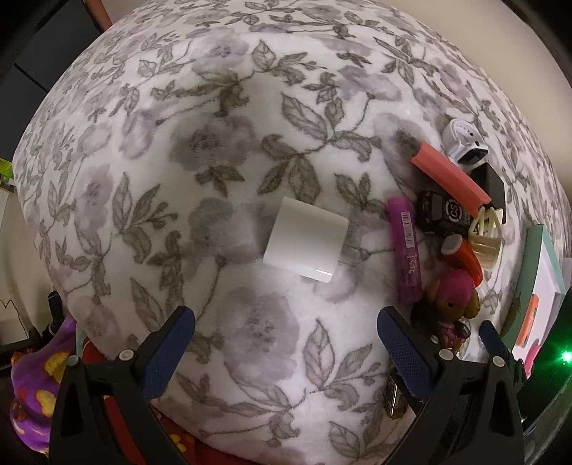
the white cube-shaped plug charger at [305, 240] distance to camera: 5 inches
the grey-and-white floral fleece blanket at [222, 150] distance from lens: 6 inches
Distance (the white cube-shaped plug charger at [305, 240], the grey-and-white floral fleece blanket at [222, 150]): 4 inches
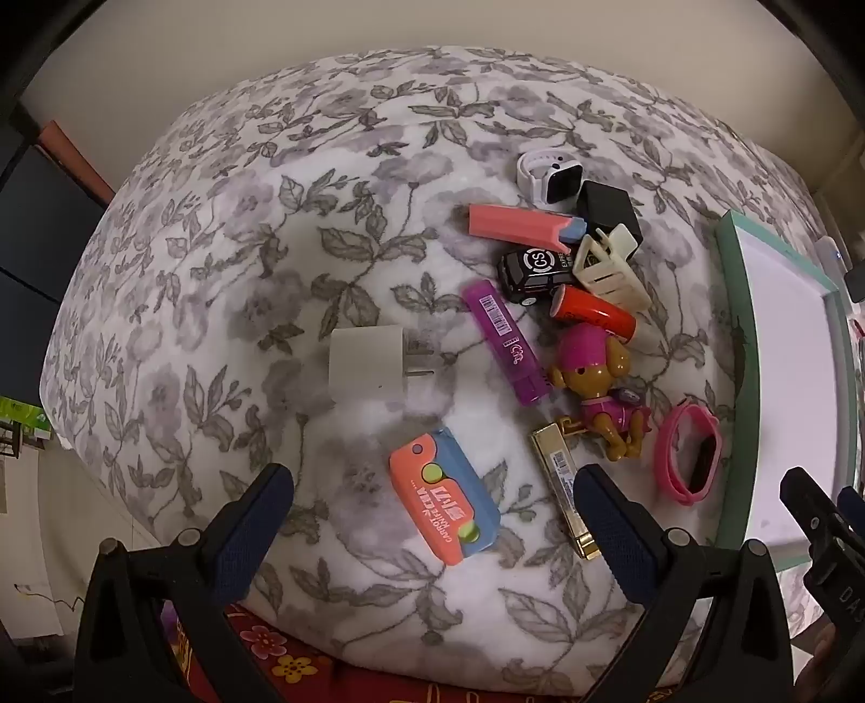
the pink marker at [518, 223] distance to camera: 7 inches
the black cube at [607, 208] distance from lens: 7 inches
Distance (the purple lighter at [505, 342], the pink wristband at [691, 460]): 6 inches
